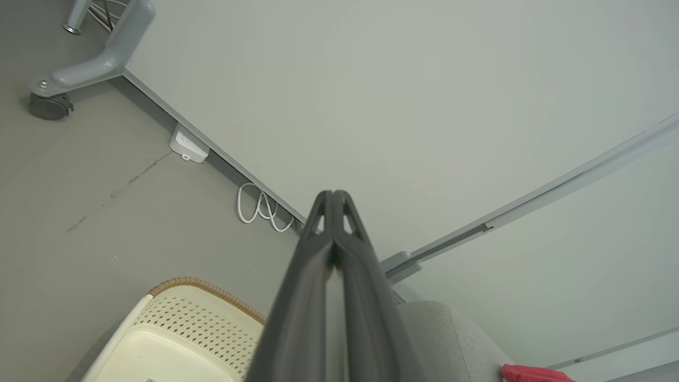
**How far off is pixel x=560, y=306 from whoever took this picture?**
1067 millimetres.

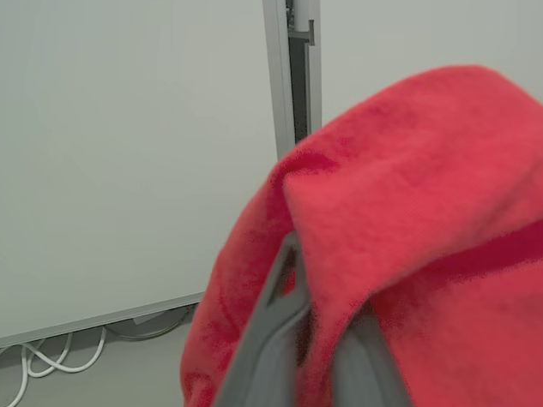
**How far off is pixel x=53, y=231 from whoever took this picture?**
643 millimetres.

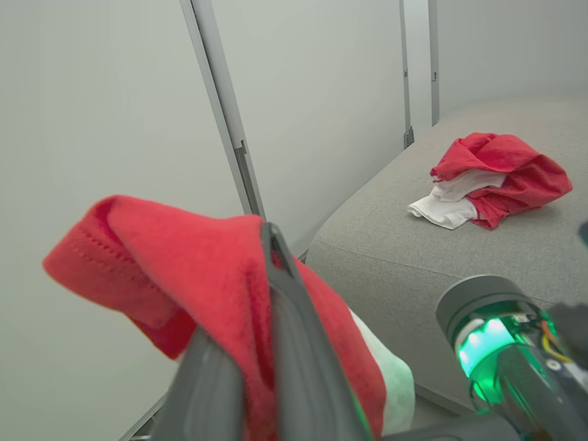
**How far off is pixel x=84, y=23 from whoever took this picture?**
423 millimetres.

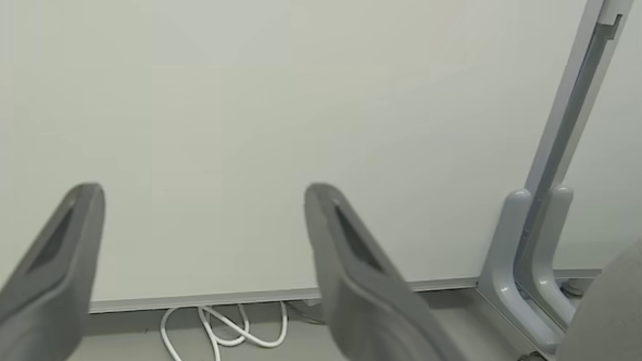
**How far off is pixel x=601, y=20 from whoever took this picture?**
782 millimetres.

